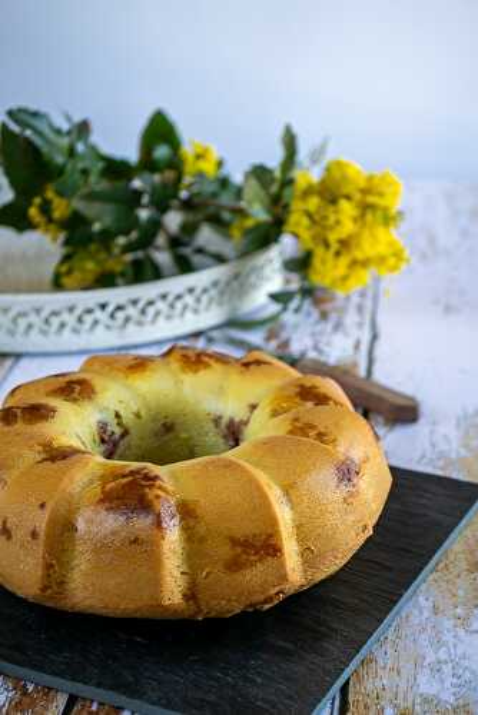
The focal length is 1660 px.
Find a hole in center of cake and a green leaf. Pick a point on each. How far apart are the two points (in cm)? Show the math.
Hole in center of cake: pixel (166, 435), depth ≈ 94.8 cm
Green leaf: pixel (108, 215), depth ≈ 119.1 cm
Offset in the image plane ≈ 15.6 cm
Depth offset = 119.1 − 94.8 = 24.3 cm
Total distance = √(offset in the image plane² + depth offset²) = √(15.6² + 24.3²) = 28.9 cm
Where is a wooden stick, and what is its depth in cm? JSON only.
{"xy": [365, 392], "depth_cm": 109.4}
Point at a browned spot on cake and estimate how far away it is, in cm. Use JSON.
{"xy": [136, 495], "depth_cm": 82.6}
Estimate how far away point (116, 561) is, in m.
0.820
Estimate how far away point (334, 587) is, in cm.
87.7
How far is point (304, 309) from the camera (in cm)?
128.0
